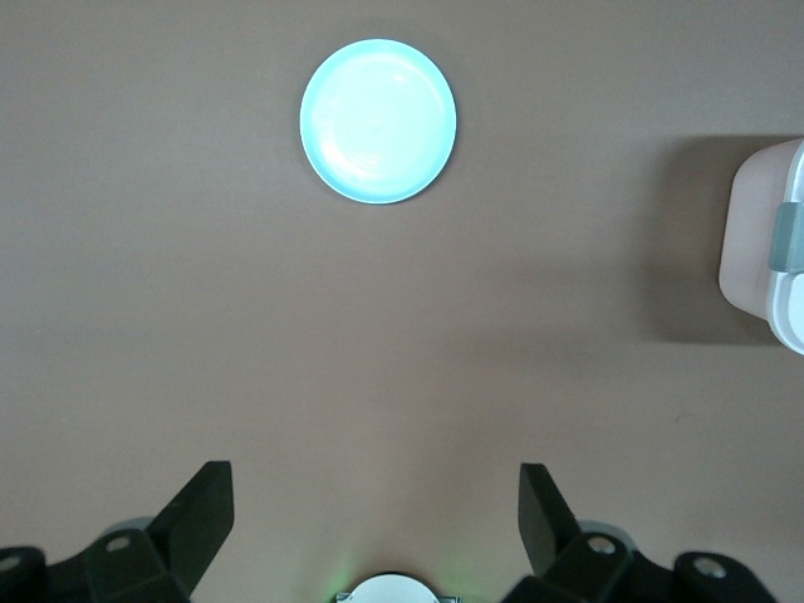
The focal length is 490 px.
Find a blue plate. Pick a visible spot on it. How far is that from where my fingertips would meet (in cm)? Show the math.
Where the fingertips would meet: at (375, 490), depth ≈ 16.4 cm
Blue plate: at (378, 119), depth ≈ 58.5 cm
Forward = object depth - fingertip depth = 58.5 - 16.4 = 42.1 cm
Right of the fingertips ≈ -2.2 cm
Down from the fingertips ≈ -28.7 cm
Total distance = √(forward² + right² + down²) = √(42.1² + (-2.2)² + (-28.7)²) = 51.0 cm
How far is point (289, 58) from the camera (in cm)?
57.9
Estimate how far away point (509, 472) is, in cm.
68.0
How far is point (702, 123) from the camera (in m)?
0.576
